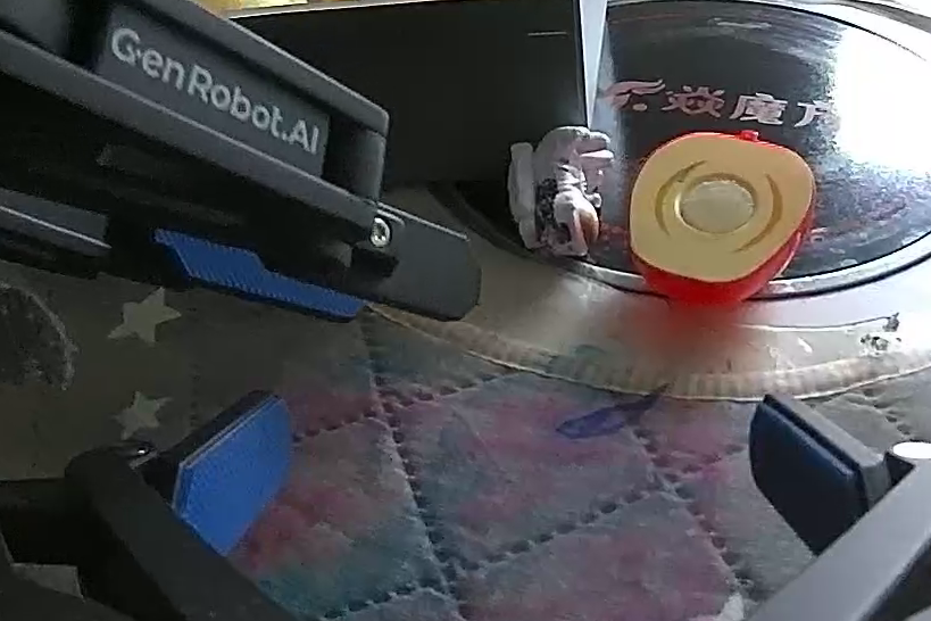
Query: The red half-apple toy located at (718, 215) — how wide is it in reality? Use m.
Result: To grasp the red half-apple toy located at (718, 215), the gripper must open about 0.051 m.
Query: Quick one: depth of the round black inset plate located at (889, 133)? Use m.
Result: The round black inset plate located at (889, 133) lies at roughly 0.307 m from the camera.
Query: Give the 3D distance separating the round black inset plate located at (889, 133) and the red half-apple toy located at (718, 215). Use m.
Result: The distance separating the round black inset plate located at (889, 133) and the red half-apple toy located at (718, 215) is roughly 0.120 m.
